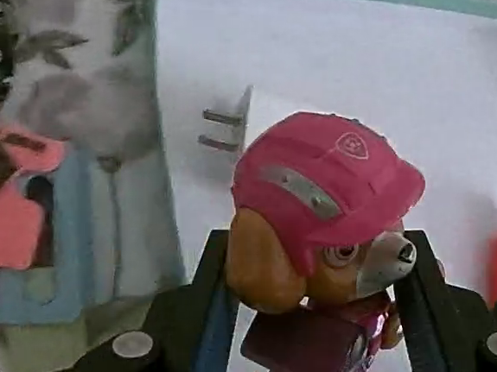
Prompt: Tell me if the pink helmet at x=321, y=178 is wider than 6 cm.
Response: no

